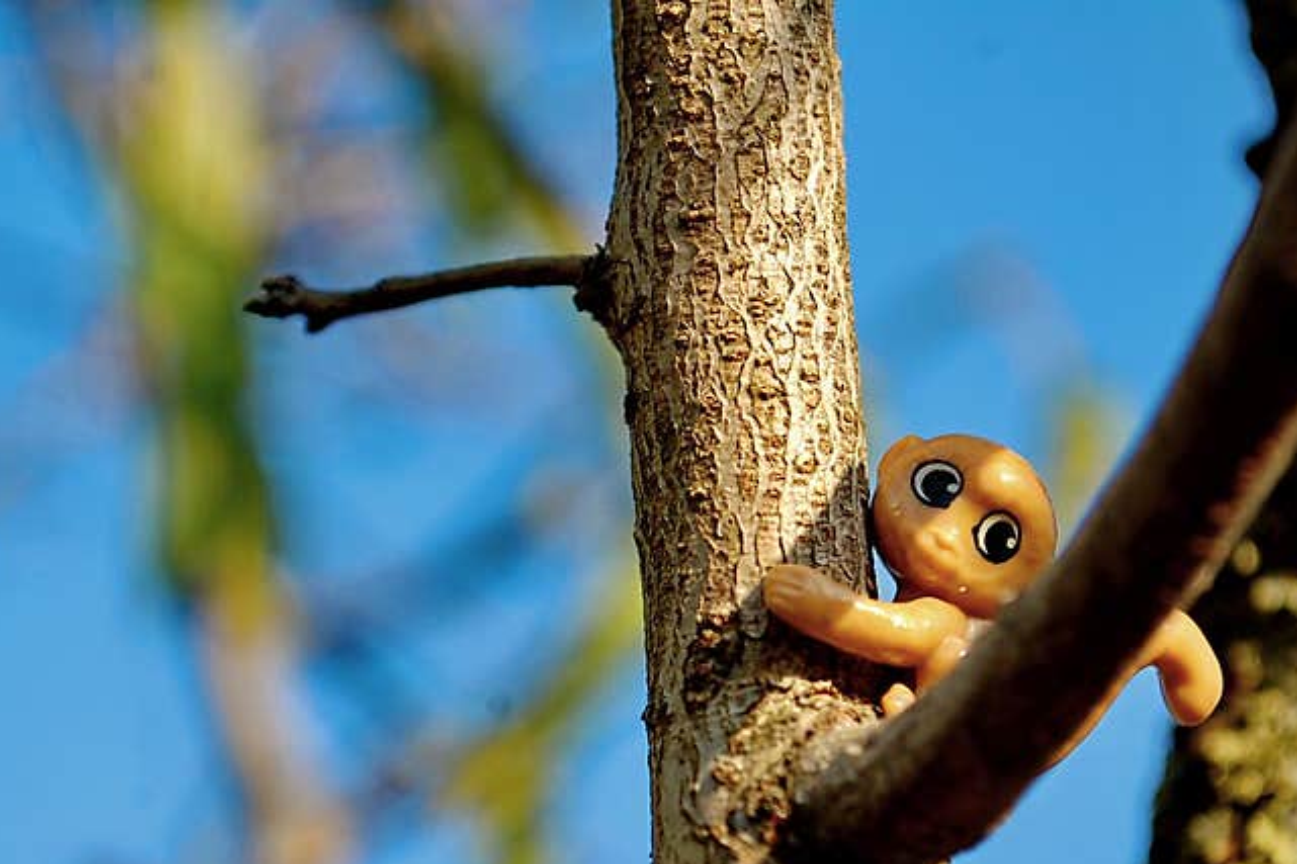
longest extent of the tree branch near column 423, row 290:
3.2 cm
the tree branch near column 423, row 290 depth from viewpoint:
28.7 cm
